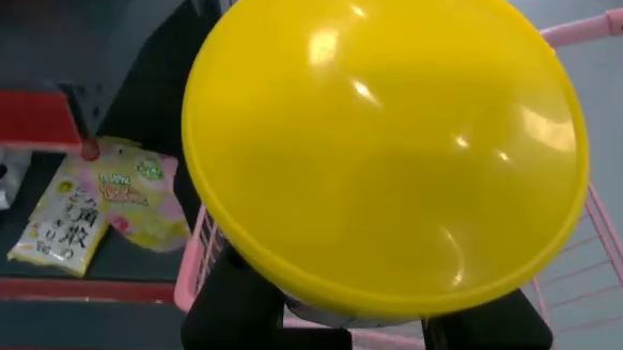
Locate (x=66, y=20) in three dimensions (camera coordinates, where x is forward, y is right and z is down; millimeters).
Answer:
(272, -189, -119)

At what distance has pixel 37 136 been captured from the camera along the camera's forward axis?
246 millimetres

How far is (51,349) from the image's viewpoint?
84.3 centimetres

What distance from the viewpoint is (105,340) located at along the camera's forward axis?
2.825 feet

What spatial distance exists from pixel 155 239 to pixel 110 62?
1.229ft

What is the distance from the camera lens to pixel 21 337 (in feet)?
2.824

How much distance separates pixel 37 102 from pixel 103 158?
0.923 feet

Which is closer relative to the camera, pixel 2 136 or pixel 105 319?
pixel 2 136

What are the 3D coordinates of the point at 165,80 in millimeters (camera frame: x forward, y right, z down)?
(594, -248, -160)

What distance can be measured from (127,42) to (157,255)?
1.346 feet

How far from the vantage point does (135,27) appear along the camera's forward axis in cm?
29.6

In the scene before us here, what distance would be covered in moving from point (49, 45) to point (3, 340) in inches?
37.78

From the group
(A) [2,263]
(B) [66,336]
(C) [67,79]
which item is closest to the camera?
(C) [67,79]

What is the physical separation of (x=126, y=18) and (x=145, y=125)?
438 millimetres

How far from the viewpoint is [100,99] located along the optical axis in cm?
25.7

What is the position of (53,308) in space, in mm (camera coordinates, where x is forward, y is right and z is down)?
(896, -657, 343)

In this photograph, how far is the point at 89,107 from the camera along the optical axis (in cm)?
24.8

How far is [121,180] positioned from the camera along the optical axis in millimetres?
495

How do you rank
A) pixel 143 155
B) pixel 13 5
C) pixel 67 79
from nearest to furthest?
pixel 67 79
pixel 13 5
pixel 143 155

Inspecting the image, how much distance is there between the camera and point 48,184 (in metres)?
0.663

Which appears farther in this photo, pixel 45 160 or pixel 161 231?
pixel 45 160

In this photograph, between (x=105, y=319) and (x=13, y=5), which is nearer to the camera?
(x=13, y=5)

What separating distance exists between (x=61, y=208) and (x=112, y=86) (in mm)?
456
